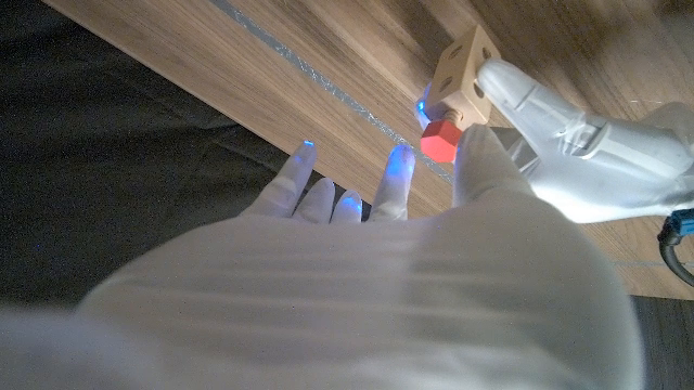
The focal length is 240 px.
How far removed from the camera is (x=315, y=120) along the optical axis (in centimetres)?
43.9

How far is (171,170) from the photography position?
460 millimetres

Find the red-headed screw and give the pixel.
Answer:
(438, 138)

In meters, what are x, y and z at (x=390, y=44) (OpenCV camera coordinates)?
(0.047, -0.171, 0.280)

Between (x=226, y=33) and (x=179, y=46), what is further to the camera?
(x=179, y=46)

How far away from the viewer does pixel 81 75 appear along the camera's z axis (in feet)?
1.369

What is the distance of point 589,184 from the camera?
13.8cm

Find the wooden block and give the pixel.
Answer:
[464, 75]

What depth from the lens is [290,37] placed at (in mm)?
312

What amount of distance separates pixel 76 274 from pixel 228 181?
0.260 m

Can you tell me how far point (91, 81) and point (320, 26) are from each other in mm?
440

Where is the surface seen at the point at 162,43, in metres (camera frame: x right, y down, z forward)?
(-0.308, -0.241, 0.393)

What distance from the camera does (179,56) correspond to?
0.405 metres

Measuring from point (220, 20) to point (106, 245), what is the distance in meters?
0.379

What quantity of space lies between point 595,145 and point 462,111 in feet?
0.215

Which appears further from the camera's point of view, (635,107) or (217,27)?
(217,27)

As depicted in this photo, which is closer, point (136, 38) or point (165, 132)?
point (136, 38)

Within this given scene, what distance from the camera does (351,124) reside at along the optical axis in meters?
0.416

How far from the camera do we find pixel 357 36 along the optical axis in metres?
0.284
